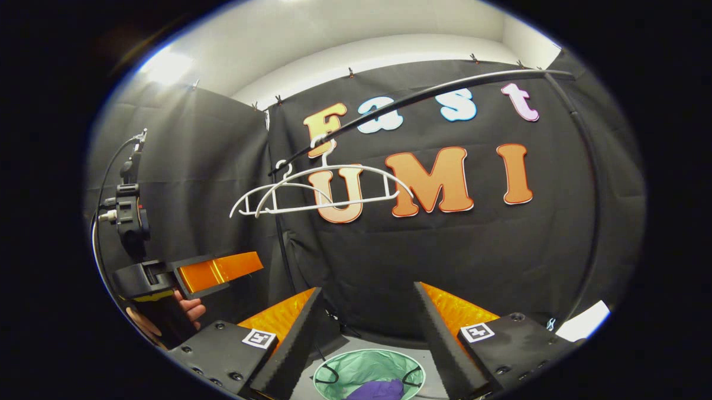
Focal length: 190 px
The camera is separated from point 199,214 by 719 millimeters.
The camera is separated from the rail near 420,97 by 253 millimeters.
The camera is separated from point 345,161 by 968 millimeters.
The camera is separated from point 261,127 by 1260 millimeters.
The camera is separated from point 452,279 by 716 millimeters.
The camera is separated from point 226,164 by 932 millimeters.
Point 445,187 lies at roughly 752 millimeters from the camera.
